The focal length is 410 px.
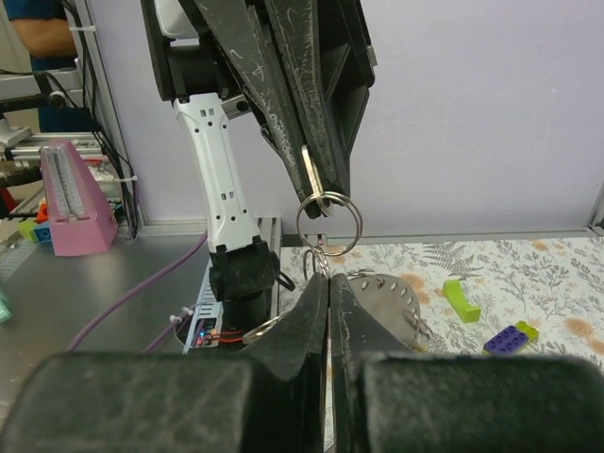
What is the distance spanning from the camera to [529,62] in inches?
28.30

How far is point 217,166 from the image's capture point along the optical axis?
51.6 cm

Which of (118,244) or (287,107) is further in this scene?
(118,244)

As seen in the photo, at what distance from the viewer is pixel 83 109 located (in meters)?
0.739

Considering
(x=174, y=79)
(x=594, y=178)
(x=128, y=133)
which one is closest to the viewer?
(x=174, y=79)

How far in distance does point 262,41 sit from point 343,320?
0.341ft

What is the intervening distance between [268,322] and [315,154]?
1.645 feet

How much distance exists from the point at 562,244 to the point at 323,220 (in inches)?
19.37

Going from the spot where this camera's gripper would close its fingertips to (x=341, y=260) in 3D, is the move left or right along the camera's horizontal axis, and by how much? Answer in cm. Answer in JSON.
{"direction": "right", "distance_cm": 6.3}

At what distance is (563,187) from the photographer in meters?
0.855

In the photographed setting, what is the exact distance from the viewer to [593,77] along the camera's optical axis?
28.80 inches

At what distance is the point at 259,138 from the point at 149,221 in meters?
0.298

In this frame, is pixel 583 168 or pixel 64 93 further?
pixel 583 168

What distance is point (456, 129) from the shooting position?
2.581 ft

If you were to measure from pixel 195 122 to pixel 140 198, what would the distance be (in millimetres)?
413

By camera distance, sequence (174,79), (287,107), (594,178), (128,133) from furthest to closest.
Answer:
(594,178) → (128,133) → (174,79) → (287,107)

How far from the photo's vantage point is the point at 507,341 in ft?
1.810

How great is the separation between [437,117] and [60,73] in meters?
0.664

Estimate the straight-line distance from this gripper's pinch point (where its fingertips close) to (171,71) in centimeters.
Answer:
42.8

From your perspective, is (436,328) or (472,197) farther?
(472,197)

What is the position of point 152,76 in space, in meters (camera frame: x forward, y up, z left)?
(0.729, 0.260, 0.258)

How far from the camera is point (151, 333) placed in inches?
24.22

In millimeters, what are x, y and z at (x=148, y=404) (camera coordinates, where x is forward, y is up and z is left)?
(32, -14, 12)

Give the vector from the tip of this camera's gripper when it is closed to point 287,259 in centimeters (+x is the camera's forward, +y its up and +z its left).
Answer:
(61.9, -4.1, 3.6)

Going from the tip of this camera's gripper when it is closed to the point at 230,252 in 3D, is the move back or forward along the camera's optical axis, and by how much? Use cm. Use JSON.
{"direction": "forward", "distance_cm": 37.9}

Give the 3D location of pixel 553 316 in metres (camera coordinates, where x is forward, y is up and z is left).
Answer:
(0.613, -0.143, -0.398)

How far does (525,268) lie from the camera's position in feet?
2.364
